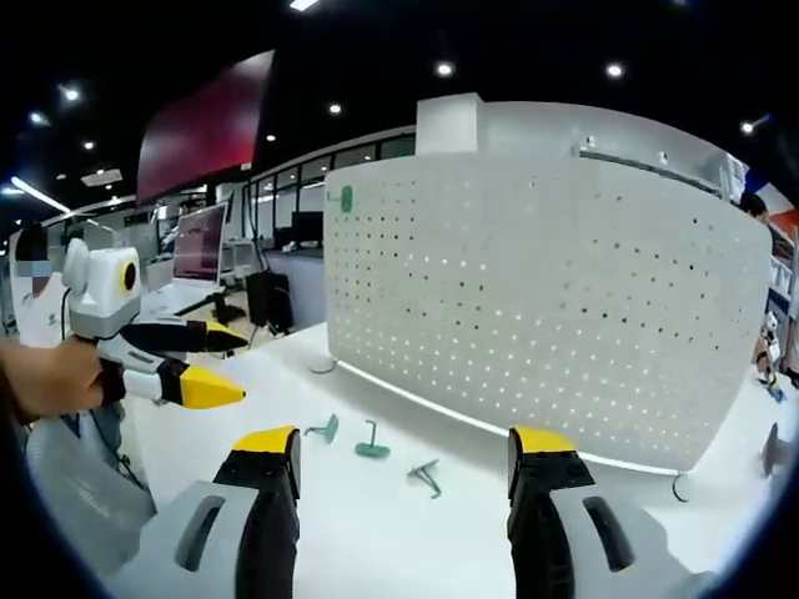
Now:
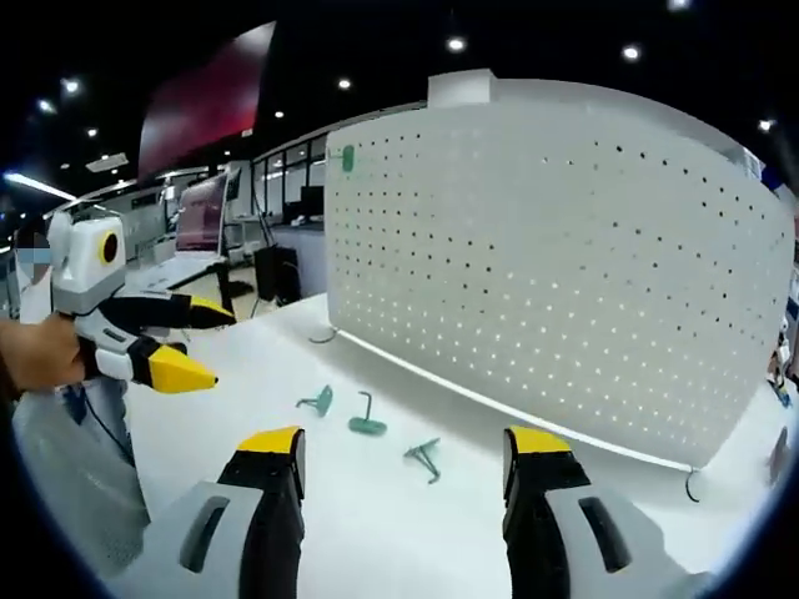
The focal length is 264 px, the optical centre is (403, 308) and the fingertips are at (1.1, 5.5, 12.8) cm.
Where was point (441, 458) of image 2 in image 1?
[442, 476]
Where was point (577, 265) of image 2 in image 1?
[560, 299]
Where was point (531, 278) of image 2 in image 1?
[517, 314]
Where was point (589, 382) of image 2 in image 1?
[573, 404]
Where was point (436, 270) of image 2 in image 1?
[430, 307]
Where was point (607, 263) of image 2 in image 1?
[587, 297]
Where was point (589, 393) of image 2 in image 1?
[573, 413]
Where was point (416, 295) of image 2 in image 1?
[412, 330]
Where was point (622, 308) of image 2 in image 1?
[600, 339]
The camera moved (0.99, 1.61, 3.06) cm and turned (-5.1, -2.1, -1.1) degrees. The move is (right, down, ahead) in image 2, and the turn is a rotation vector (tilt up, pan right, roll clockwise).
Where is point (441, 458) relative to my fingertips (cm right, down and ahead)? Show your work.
Match in image 1: (442, 476)
Lens distortion: too large to triangulate
Depth ≈ 25.0 cm
Right of the camera ≈ 4.1 cm
Down from the camera ≈ 16.1 cm
Offset = (right, down, depth) - fingertips = (4.1, 16.1, 25.0) - (1.1, 5.5, 12.8) = (3.0, 10.6, 12.2) cm
Between the fingers? no
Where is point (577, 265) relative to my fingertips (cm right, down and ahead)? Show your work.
Match in image 1: (560, 299)
Lens distortion: too large to triangulate
Depth ≈ 21.6 cm
Right of the camera ≈ 17.0 cm
Down from the camera ≈ -4.3 cm
Offset = (right, down, depth) - fingertips = (17.0, -4.3, 21.6) - (1.1, 5.5, 12.8) = (15.9, -9.8, 8.8) cm
Between the fingers? no
